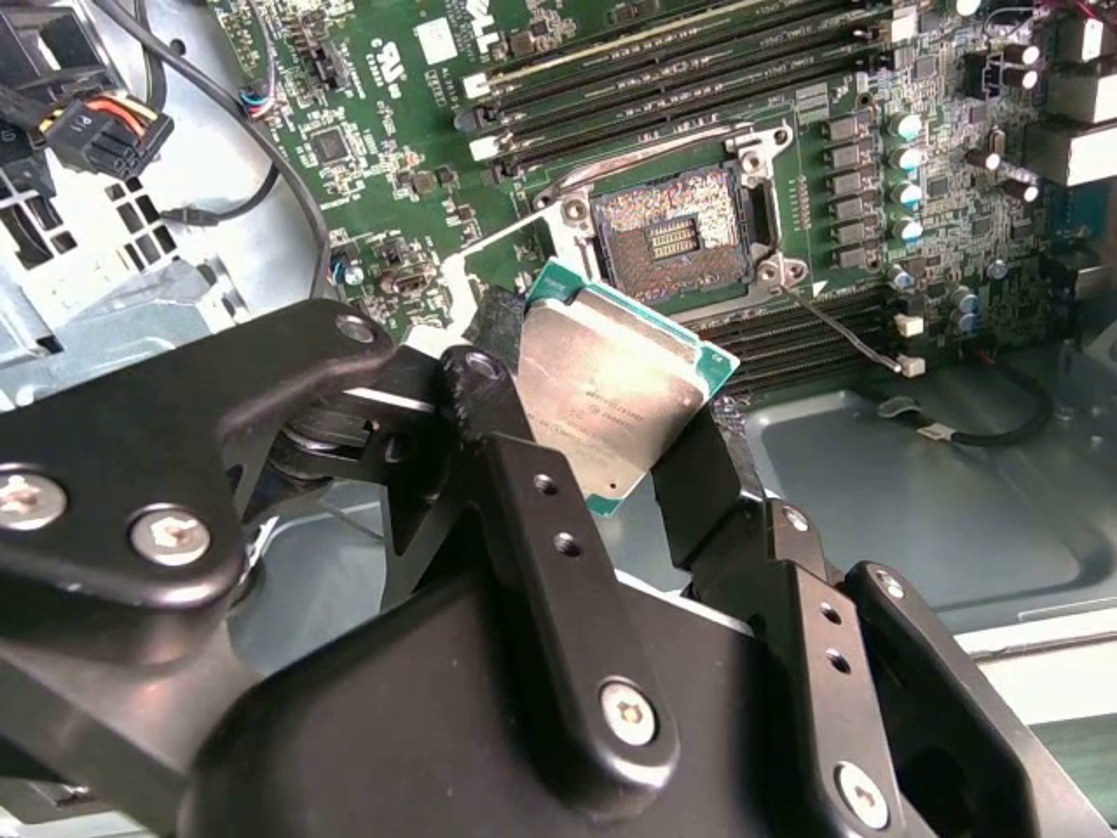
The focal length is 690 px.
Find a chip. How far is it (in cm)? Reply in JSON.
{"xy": [620, 397], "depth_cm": 14.6}
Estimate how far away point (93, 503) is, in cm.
6.1
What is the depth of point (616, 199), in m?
0.27
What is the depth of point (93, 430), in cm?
6.9
